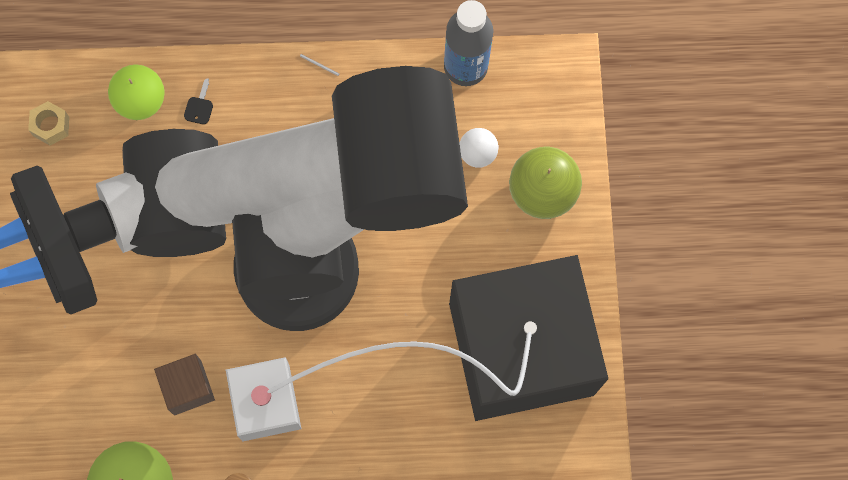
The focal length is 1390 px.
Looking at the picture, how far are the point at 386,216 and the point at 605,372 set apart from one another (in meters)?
0.336

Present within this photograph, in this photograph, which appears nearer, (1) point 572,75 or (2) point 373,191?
(2) point 373,191

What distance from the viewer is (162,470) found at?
137.0 cm

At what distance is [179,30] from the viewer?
2.268 metres

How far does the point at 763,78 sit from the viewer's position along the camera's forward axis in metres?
2.259

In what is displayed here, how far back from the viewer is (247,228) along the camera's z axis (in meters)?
1.294

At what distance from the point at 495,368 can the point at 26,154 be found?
57.5 cm

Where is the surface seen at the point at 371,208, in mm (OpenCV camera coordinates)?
(-42, -25, 1098)

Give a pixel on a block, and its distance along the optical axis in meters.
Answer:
(184, 384), 1.406 meters

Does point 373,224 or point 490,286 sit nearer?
point 373,224

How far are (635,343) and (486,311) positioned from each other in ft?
2.726

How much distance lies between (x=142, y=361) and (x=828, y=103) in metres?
1.288

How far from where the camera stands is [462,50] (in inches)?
57.04

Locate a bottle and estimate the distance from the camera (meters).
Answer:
(468, 44), 1.441 meters

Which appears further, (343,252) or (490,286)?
(343,252)

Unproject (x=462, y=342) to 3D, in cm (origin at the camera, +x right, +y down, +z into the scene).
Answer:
(3.9, 10.4, 140.0)

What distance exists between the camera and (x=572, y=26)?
227.9cm

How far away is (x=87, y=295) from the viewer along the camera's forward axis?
1.375 metres

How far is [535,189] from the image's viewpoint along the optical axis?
144.3 centimetres
